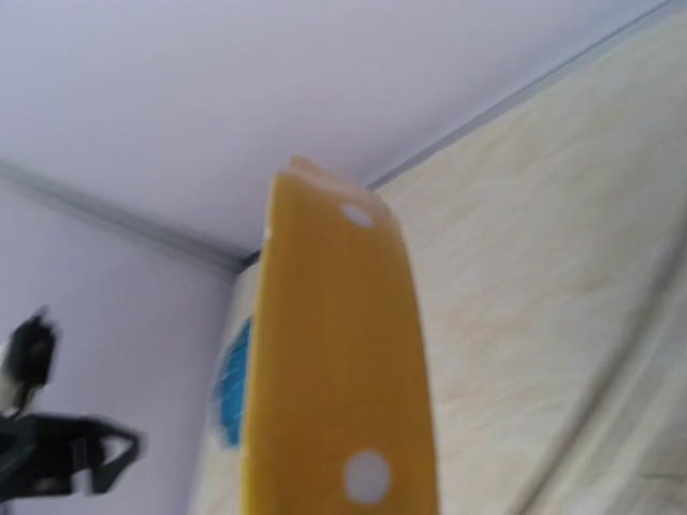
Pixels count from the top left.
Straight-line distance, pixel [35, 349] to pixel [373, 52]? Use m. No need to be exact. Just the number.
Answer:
0.42
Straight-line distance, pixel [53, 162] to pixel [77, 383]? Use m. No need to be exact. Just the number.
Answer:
0.35
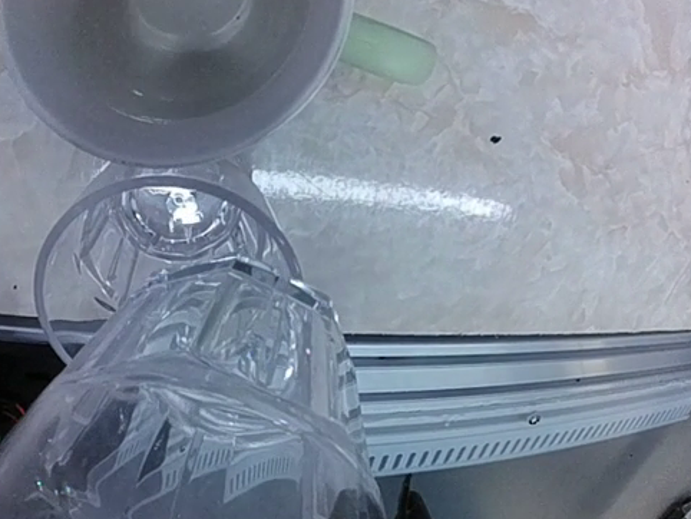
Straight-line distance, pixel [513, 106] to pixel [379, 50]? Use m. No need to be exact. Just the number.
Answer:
0.14
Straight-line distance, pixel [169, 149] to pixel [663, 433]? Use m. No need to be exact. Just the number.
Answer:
0.59
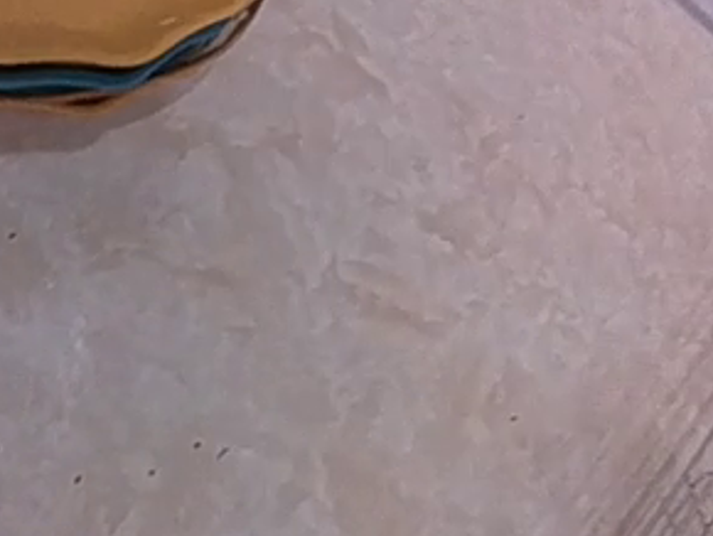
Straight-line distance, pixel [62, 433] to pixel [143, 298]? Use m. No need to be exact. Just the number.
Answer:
0.06
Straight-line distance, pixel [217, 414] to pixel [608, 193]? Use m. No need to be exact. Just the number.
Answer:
0.29
